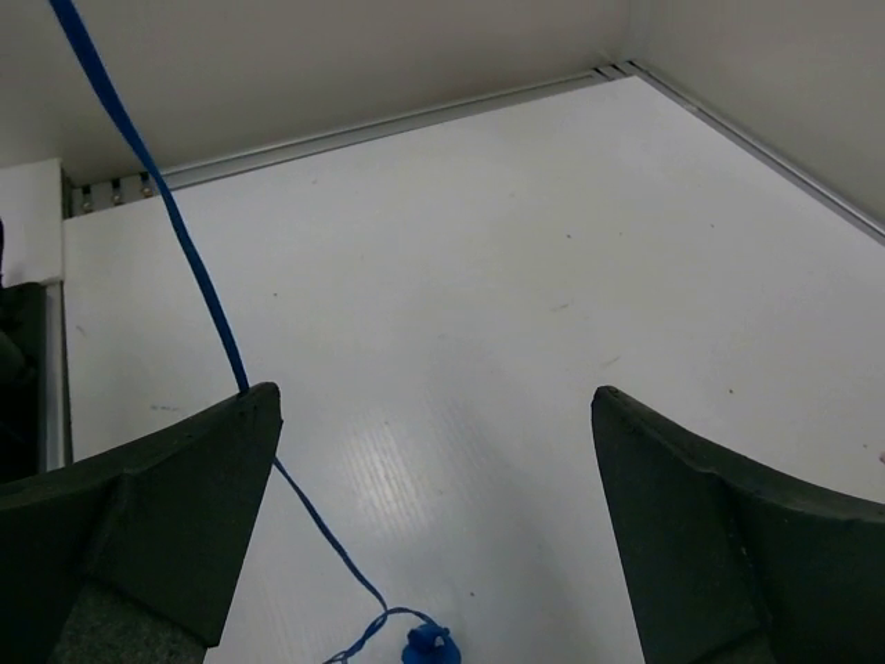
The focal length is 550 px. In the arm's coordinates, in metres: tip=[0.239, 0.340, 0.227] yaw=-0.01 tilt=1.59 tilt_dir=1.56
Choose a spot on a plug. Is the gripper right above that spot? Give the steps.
Plug: pixel (429, 645)
Spot straight below the gripper: (441, 606)
Offset right in the image ≈ -0.007 m
Offset up in the image ≈ -0.020 m
Image right, in the arm's axes = (cos(yaw), sin(yaw)) = (cos(-0.01), sin(-0.01)) = (1.000, -0.010)
Image up, in the arm's axes = (-sin(yaw), cos(yaw)) = (0.010, 1.000)
Move = offset right * image right + offset up * image up = -0.007 * (1.000, -0.010) + (-0.020) * (0.010, 1.000) = (-0.007, -0.020) m
Target = tip + move = (0.239, 0.340) + (-0.007, -0.020) = (0.232, 0.320) m
Length of the move = sqrt((-0.007)^2 + (-0.020)^2) = 0.021 m
Lined up (within 0.02 m)? 0.021 >= 0.02, so no
